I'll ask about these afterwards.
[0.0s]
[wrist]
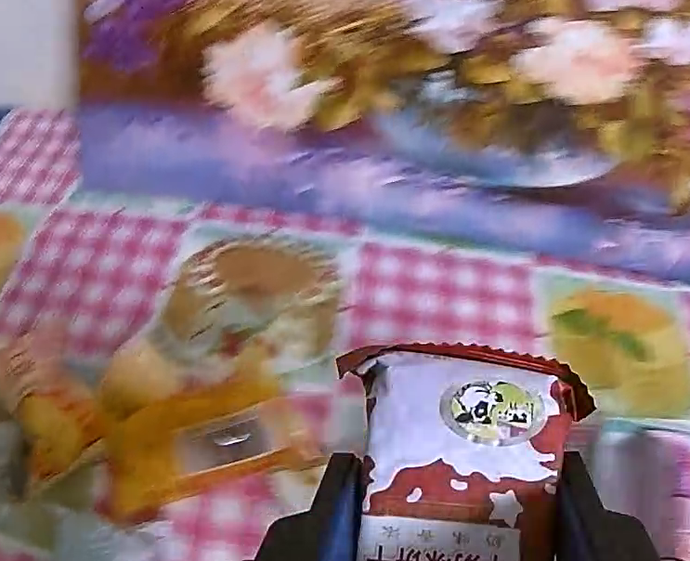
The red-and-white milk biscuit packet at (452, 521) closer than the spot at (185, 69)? yep
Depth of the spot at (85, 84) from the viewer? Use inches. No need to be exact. 15 inches
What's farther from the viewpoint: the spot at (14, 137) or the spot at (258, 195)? the spot at (14, 137)
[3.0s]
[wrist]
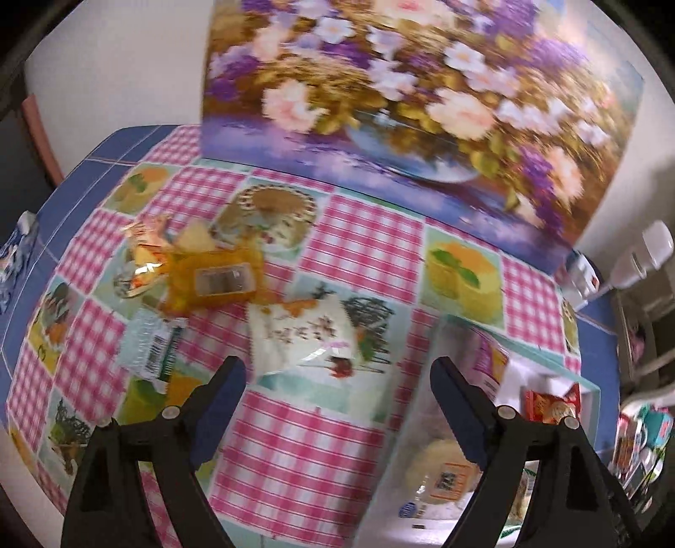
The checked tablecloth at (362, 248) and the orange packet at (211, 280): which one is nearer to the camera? the orange packet
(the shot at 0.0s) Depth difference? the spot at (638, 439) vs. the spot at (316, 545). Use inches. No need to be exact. 8 inches
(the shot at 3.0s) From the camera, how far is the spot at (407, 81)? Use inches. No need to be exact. 8 inches
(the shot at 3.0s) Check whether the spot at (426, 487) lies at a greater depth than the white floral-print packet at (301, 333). nope
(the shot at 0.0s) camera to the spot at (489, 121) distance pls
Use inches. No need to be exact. 14 inches
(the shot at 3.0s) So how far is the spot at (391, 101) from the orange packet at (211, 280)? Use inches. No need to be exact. 10 inches
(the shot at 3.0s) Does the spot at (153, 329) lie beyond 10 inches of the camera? nope
